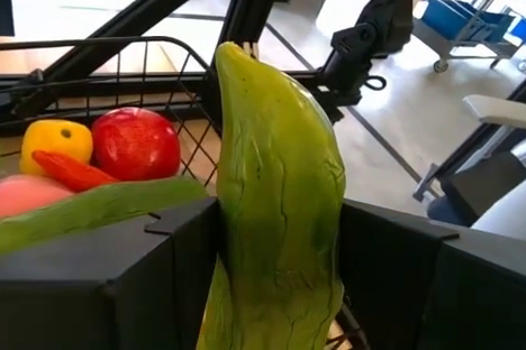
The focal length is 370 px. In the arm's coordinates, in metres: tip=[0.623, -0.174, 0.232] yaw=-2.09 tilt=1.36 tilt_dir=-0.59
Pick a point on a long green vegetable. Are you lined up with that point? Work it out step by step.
Long green vegetable: at (274, 171)
Going straight down, the gripper lands at: (278, 215)
Error right in the picture: about -0.009 m
Error up in the picture: about -0.005 m, after correcting for the viewing angle (in raw pixels, the point is above the landing spot)
Picture right, in the arm's axes = (cos(yaw), sin(yaw)) = (cos(-2.09), sin(-2.09)) = (-0.496, -0.868)
Picture up, in the arm's axes = (-sin(yaw), cos(yaw)) = (0.868, -0.496)
Move = error right * picture right + error up * picture up = -0.009 * (-0.496, -0.868) + (-0.005) * (0.868, -0.496) = (0.000, 0.010) m
Goal = tip + move = (0.623, -0.174) + (0.000, 0.010) = (0.623, -0.164) m
Length of the move = sqrt(0.000^2 + 0.010^2) = 0.010 m
Lined up (within 0.02 m)? 0.010 < 0.02, so yes
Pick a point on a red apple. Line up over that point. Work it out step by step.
Red apple: at (135, 143)
Going straight down, the gripper lands at: (278, 215)
Error right in the picture: about -0.070 m
Error up in the picture: about 0.164 m
Picture right, in the arm's axes = (cos(yaw), sin(yaw)) = (cos(-2.09), sin(-2.09)) = (-0.496, -0.868)
Picture up, in the arm's axes = (-sin(yaw), cos(yaw)) = (0.868, -0.496)
Move = error right * picture right + error up * picture up = -0.070 * (-0.496, -0.868) + 0.164 * (0.868, -0.496) = (0.177, -0.021) m
Goal = tip + move = (0.623, -0.174) + (0.177, -0.021) = (0.800, -0.195) m
Length of the move = sqrt(0.177^2 + (-0.021)^2) = 0.178 m
Lined up before the move (within 0.02 m)? 0.178 >= 0.02, so no
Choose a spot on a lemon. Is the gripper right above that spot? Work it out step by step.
Lemon: at (56, 139)
Going straight down, the gripper lands at: (278, 215)
Error right in the picture: about -0.121 m
Error up in the picture: about 0.142 m
Picture right, in the arm's axes = (cos(yaw), sin(yaw)) = (cos(-2.09), sin(-2.09)) = (-0.496, -0.868)
Picture up, in the arm's axes = (-sin(yaw), cos(yaw)) = (0.868, -0.496)
Move = error right * picture right + error up * picture up = -0.121 * (-0.496, -0.868) + 0.142 * (0.868, -0.496) = (0.183, 0.035) m
Goal = tip + move = (0.623, -0.174) + (0.183, 0.035) = (0.806, -0.139) m
Length of the move = sqrt(0.183^2 + 0.035^2) = 0.186 m
Lined up (within 0.02 m)? 0.186 >= 0.02, so no
